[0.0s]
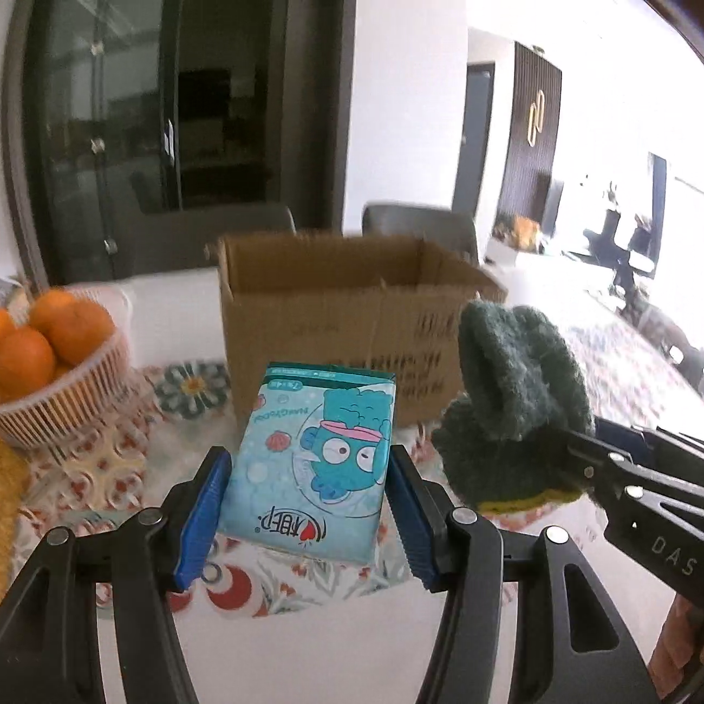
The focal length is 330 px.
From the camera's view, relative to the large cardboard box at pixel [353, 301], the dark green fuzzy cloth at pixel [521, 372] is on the right.
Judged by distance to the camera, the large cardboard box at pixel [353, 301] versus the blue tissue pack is farther.
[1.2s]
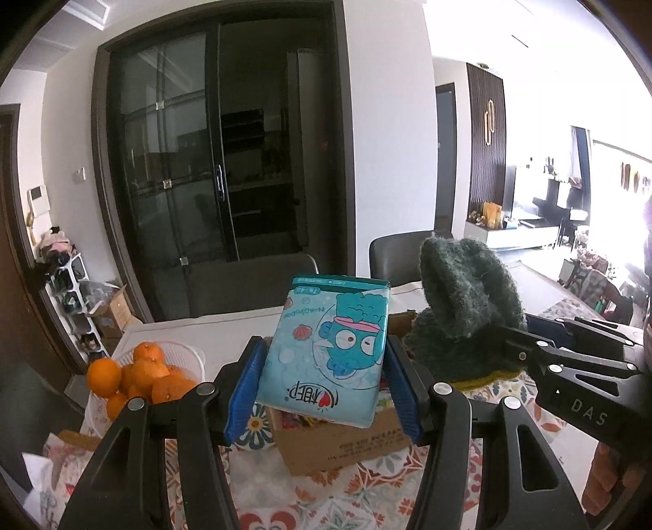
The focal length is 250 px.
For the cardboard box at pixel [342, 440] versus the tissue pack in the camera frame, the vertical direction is down.
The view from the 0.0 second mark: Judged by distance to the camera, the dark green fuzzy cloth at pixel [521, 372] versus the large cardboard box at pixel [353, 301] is closer.
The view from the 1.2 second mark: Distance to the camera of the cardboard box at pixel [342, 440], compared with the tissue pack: farther.
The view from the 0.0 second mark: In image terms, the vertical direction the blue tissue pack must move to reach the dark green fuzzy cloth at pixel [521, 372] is up.
